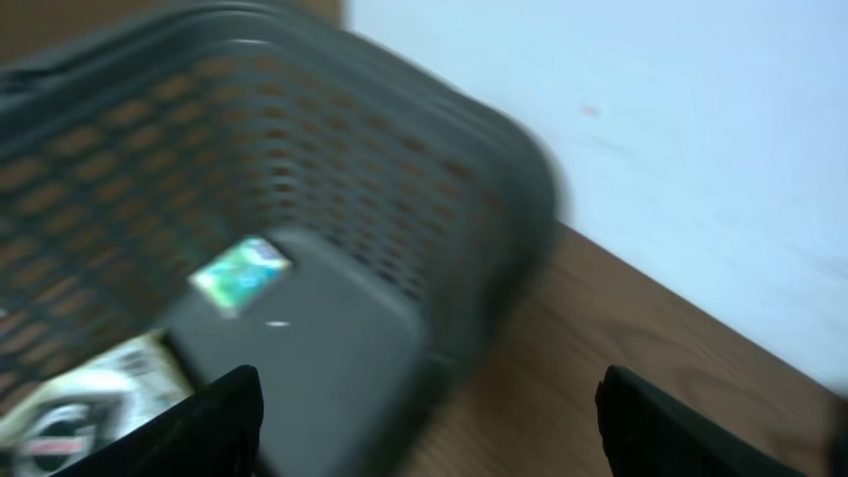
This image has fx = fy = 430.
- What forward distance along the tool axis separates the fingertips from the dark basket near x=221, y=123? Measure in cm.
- In the pointing direction, the distance still to close between the jaws and the dark basket is 29.3cm.
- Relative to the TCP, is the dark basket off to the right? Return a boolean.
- False
